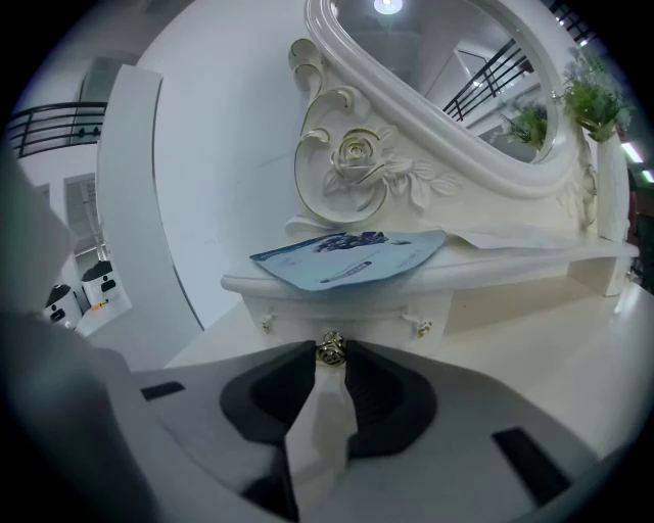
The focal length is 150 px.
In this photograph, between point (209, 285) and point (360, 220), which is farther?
point (209, 285)

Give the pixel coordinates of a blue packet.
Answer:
[353,256]

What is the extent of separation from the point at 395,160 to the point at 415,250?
0.133 m

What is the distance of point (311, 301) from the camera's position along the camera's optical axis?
0.105 m

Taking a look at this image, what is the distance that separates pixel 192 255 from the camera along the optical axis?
1.480ft

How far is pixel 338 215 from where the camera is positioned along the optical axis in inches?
7.54

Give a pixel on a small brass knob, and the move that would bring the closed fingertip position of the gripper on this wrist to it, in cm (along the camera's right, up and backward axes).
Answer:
(329, 348), offset (0.7, -0.5, 0.7)

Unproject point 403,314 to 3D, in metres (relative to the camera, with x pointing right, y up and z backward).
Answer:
(0.052, -0.034, -0.101)

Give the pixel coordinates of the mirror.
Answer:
(480, 93)

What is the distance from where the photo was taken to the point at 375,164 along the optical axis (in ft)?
0.486

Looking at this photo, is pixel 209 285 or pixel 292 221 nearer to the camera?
pixel 292 221

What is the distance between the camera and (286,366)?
0.236 ft

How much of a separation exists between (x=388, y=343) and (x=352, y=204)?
0.157 meters

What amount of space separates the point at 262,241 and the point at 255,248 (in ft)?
0.094

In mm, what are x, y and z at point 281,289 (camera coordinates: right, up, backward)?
(-33, -17, -104)

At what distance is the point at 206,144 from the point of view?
0.284m

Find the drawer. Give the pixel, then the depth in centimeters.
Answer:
[347,320], 10.6 centimeters

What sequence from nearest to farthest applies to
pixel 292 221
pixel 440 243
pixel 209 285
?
1. pixel 440 243
2. pixel 292 221
3. pixel 209 285

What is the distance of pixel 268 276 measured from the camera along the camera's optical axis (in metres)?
0.097

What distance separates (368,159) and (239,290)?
0.178 m

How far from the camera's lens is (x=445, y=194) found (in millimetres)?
153
